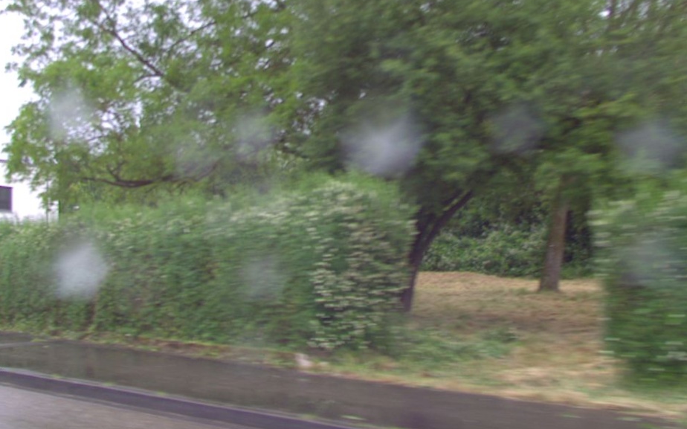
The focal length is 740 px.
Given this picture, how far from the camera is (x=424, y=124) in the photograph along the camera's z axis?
13310 mm

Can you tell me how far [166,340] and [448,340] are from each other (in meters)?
4.99

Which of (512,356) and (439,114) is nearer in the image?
(512,356)

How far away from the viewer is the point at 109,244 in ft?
45.1

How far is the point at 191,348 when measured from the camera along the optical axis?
11735 millimetres

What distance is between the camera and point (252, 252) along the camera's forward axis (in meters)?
11.0

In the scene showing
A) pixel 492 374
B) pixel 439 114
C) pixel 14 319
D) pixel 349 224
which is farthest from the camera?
pixel 14 319

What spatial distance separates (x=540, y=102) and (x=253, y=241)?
571cm

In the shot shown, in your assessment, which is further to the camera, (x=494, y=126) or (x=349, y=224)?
(x=494, y=126)

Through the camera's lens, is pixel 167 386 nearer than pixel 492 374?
No

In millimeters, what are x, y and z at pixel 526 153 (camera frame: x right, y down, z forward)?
(3592, -1160, 15427)

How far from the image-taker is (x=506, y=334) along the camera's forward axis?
14.4 meters

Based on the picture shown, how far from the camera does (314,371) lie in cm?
998

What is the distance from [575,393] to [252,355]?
14.5 feet

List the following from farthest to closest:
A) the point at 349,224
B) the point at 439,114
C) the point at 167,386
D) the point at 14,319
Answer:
the point at 14,319
the point at 439,114
the point at 167,386
the point at 349,224

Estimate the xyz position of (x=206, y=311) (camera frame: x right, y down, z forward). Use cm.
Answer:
(-220, 152, 1163)

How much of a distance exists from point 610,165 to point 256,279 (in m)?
6.59

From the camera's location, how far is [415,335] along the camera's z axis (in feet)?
39.5

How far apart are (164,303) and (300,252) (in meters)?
3.43

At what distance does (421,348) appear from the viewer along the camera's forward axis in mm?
11563

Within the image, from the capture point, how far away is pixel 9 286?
16.1m

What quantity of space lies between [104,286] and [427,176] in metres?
6.36

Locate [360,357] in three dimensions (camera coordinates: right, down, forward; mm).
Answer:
(212, 1897, 10055)
